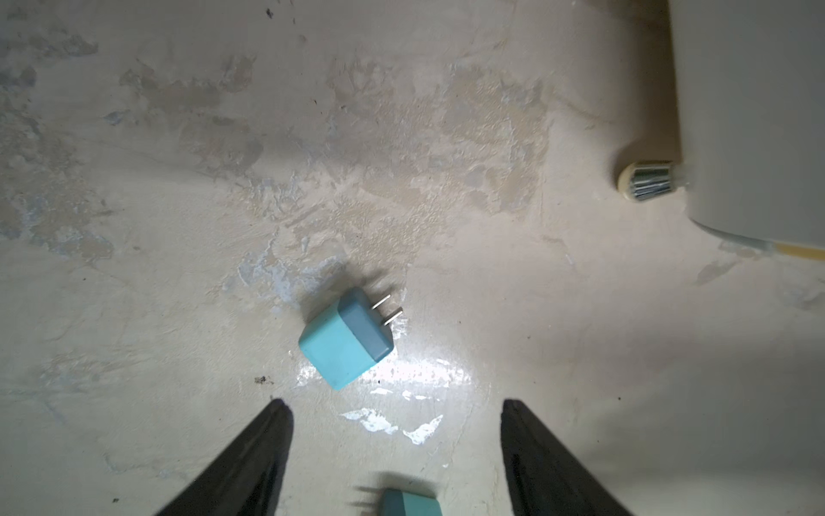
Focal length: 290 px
left or right of the gripper, the blue plug seen at [345, 341]?
My answer: left.
How much reach is still needed along the approach axis to get level with the blue plug seen at [345, 341], in inches?
The blue plug seen at [345, 341]: 2.5 inches.
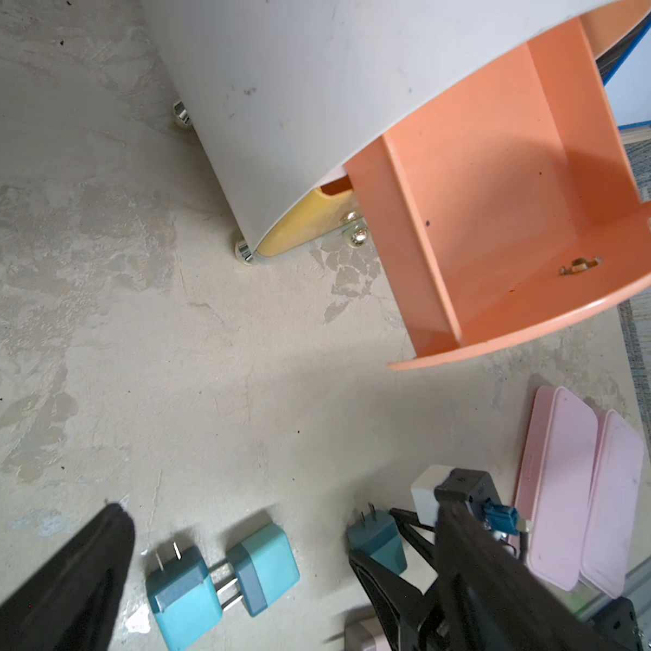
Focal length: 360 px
left or right of the gripper, the pulled-out peach-orange drawer seen at [497, 188]?
My answer: right.
How much reach is still needed along the approach axis to get level with the pulled-out peach-orange drawer seen at [497, 188], in inches?
The pulled-out peach-orange drawer seen at [497, 188]: 6.2 inches.
